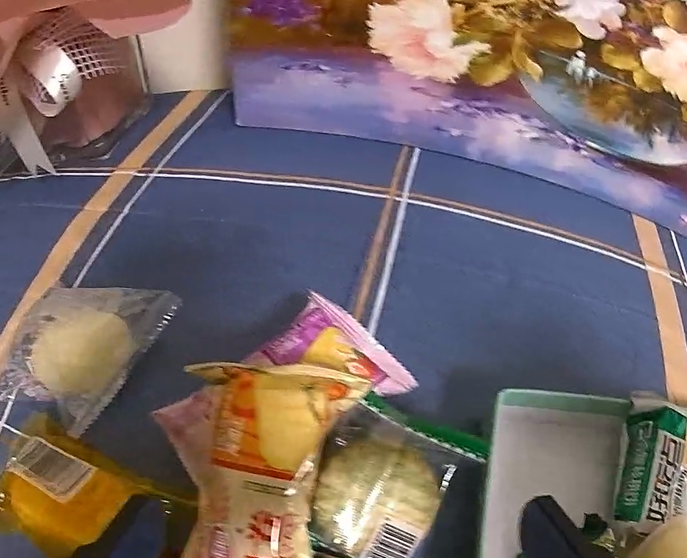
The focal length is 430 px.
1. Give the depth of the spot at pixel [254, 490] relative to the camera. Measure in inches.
4.7 in
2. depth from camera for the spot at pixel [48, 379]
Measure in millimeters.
179 mm
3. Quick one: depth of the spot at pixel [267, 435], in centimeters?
12.7 cm
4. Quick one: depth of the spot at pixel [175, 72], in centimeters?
41.9 cm
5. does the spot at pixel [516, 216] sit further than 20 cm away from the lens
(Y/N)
Y
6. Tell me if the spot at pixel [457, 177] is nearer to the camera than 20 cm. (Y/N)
N
